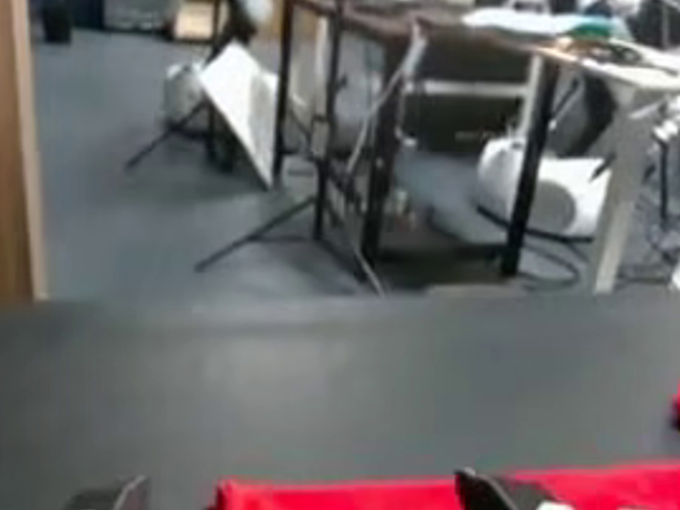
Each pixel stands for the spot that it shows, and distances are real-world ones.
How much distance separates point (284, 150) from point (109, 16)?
319.9cm

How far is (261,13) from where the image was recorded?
376.2 cm

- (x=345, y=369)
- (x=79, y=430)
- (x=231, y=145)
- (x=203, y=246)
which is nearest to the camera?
(x=79, y=430)

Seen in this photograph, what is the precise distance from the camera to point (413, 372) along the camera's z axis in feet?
1.774

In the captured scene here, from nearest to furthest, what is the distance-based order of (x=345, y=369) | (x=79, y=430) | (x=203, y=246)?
1. (x=79, y=430)
2. (x=345, y=369)
3. (x=203, y=246)

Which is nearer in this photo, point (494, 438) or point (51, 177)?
point (494, 438)

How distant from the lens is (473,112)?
4.041 meters

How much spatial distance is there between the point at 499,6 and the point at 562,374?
2.738 m

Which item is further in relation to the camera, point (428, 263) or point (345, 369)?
point (428, 263)

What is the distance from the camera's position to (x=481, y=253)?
9.278ft

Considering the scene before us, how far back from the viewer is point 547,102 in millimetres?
2474

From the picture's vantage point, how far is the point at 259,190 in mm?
3203

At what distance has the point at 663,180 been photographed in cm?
330.7

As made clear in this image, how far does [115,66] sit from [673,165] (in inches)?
124.47

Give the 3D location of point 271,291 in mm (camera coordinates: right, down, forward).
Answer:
(-203, 108, 2407)

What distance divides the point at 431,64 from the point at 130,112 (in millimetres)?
1480

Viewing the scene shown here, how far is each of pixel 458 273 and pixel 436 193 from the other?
786 millimetres

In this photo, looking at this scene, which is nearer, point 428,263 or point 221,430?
point 221,430

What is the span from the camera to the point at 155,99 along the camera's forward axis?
14.339 ft

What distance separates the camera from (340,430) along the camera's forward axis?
1.551ft

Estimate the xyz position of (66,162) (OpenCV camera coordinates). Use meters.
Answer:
(-1.115, -0.374, 3.323)

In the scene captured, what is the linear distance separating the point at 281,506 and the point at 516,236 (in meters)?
2.316

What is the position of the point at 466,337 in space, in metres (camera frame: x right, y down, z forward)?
(0.088, 0.058, 0.592)
